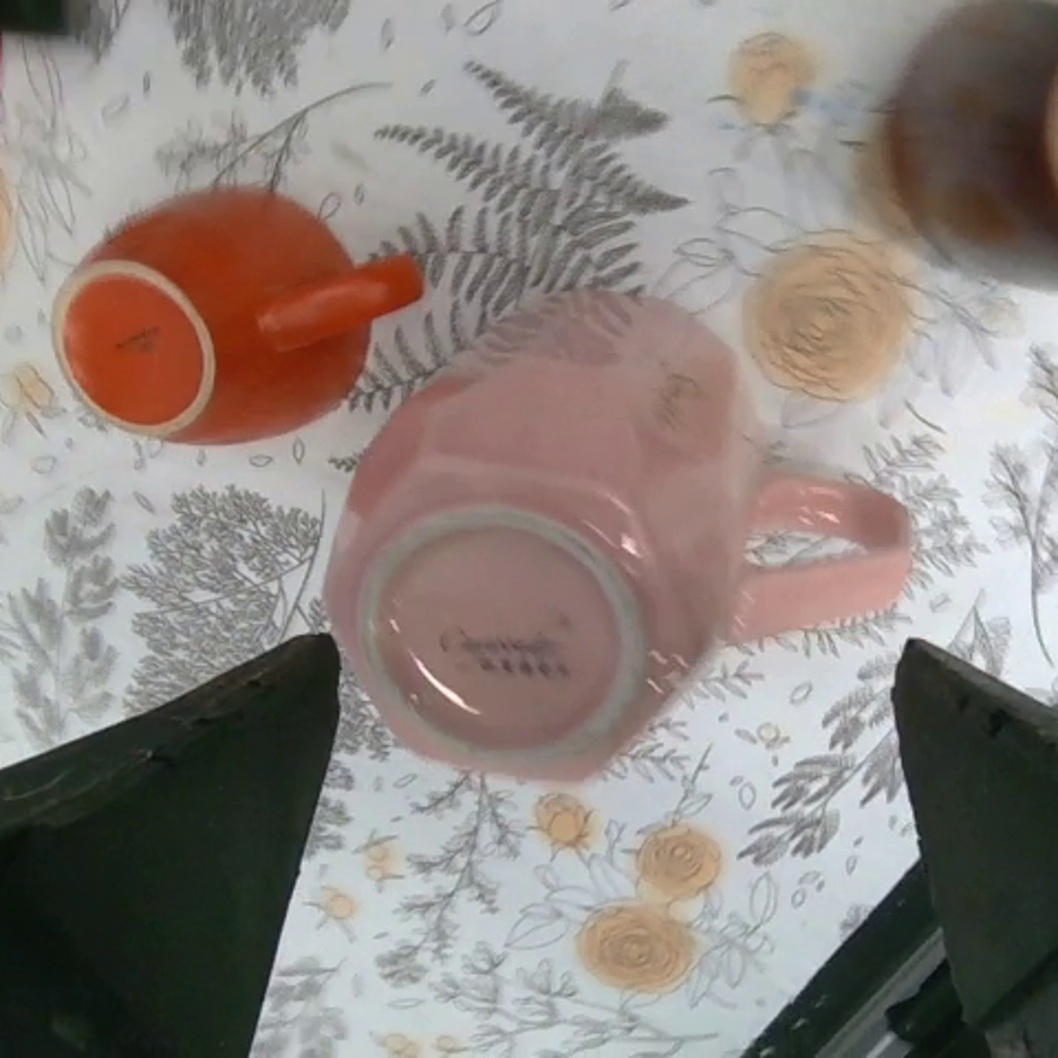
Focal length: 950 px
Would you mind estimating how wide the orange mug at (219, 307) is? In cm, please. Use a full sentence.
To grasp the orange mug at (219, 307), the gripper must open about 6.4 cm.
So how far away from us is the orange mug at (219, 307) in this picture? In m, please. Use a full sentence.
The orange mug at (219, 307) has a depth from the camera of 0.201 m.
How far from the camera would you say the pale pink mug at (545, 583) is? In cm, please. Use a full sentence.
The depth of the pale pink mug at (545, 583) is 14.9 cm.
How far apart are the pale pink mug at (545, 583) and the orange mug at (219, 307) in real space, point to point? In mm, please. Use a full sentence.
As the crow flies, the pale pink mug at (545, 583) to the orange mug at (219, 307) is 107 mm.
